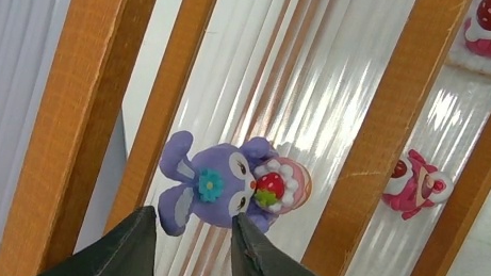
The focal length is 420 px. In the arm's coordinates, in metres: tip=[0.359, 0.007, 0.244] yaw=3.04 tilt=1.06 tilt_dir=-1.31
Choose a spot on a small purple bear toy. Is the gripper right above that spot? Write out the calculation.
Small purple bear toy: at (227, 180)
Going straight down, the gripper lands at: (191, 220)
Offset right in the picture ≈ 0.000 m
Offset up in the picture ≈ 0.015 m
Picture right, in the arm's axes = (cos(yaw), sin(yaw)) = (cos(3.04), sin(3.04)) = (-0.995, 0.101)
Picture up, in the arm's axes = (-sin(yaw), cos(yaw)) = (-0.101, -0.995)
Move = offset right × picture right + offset up × picture up = 0.000 × (-0.995, 0.101) + 0.015 × (-0.101, -0.995) = (-0.002, -0.015) m
Goal = tip + move = (0.359, 0.007) + (-0.002, -0.015) = (0.357, -0.008) m
Length of the move = √((-0.002)² + (-0.015)²) = 0.015 m
Lined up (within 0.02 m)? 0.015 < 0.02, so yes
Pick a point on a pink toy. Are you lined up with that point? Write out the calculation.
Pink toy: at (416, 185)
Going straight down, the gripper lands at: (191, 220)
Offset right in the picture ≈ 0.055 m
Offset up in the picture ≈ 0.018 m
Picture right, in the arm's axes = (cos(yaw), sin(yaw)) = (cos(3.04), sin(3.04)) = (-0.995, 0.101)
Picture up, in the arm's axes = (-sin(yaw), cos(yaw)) = (-0.101, -0.995)
Move = offset right × picture right + offset up × picture up = 0.055 × (-0.995, 0.101) + 0.018 × (-0.101, -0.995) = (-0.057, -0.012) m
Goal = tip + move = (0.359, 0.007) + (-0.057, -0.012) = (0.302, -0.005) m
Length of the move = √((-0.057)² + (-0.012)²) = 0.058 m
Lined up (within 0.02 m)? 0.058 ≥ 0.02, so no
